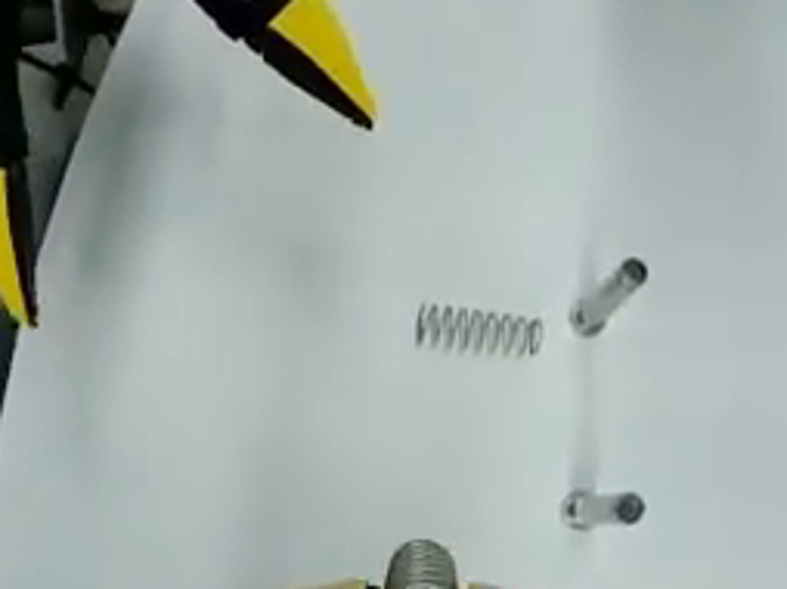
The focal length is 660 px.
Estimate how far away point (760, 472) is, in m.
0.267
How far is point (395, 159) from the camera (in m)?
0.309
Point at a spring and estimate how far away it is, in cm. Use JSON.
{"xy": [453, 330], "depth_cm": 28.2}
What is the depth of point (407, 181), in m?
0.305
